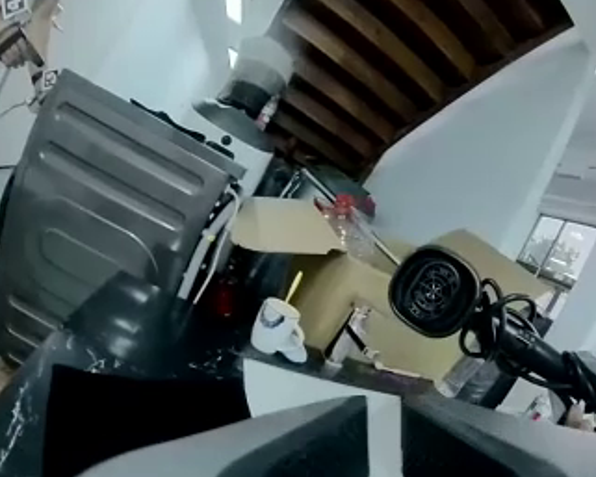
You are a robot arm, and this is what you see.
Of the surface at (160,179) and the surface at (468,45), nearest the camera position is the surface at (160,179).
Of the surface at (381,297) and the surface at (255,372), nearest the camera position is the surface at (255,372).
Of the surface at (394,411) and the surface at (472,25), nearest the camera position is the surface at (394,411).
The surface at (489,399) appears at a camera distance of 130 centimetres.
